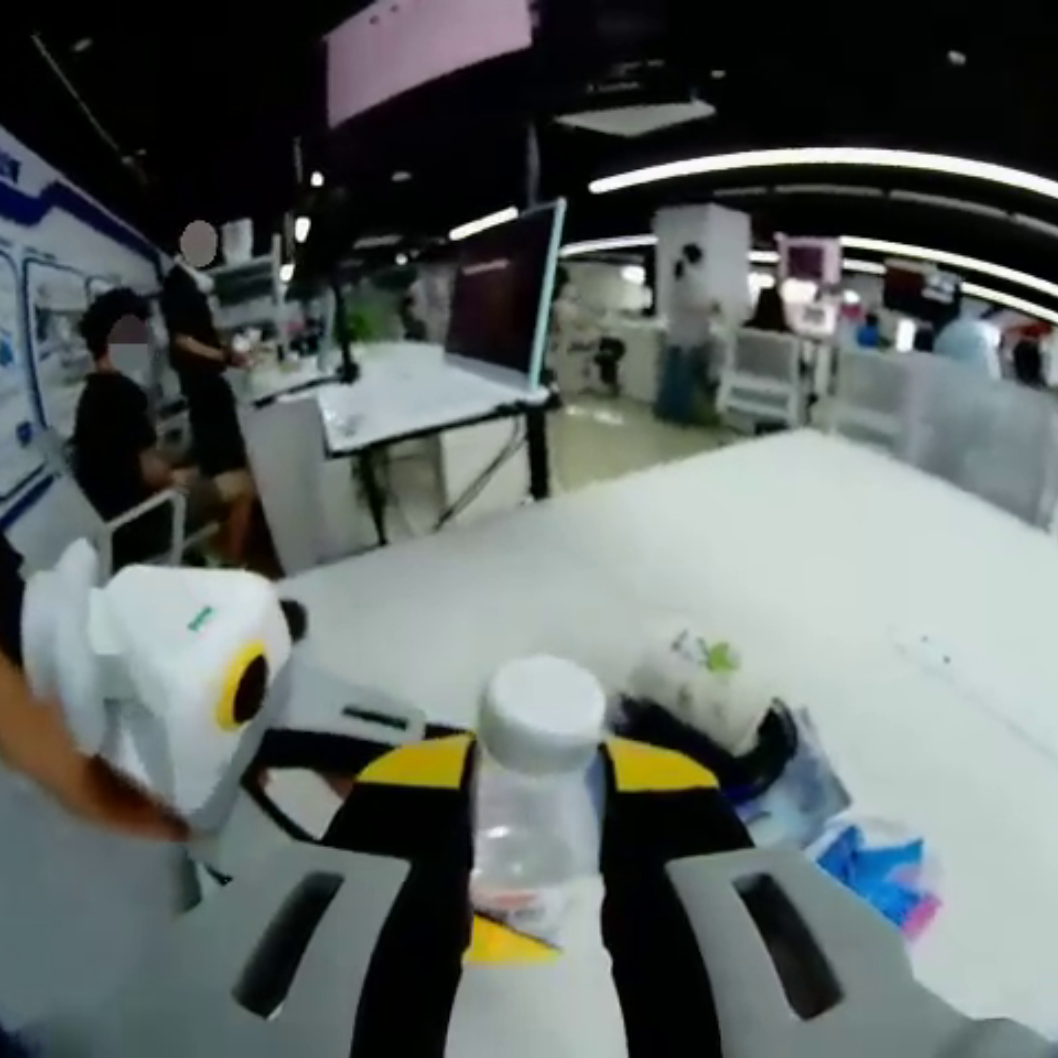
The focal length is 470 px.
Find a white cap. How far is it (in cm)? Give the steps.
Location: (545, 706)
Opposite edges: (481, 714), (605, 714)
Size in the image = 605 - 481 = 124 px
Physical size: about 3.0 cm
Depth = focal length * physical size / size in the image = 470 * 3.0 / 124 = 11.4 cm
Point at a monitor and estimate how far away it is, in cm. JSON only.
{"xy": [501, 287], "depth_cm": 57.6}
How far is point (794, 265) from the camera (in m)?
2.535
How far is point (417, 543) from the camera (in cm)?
54.2
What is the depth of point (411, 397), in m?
0.588
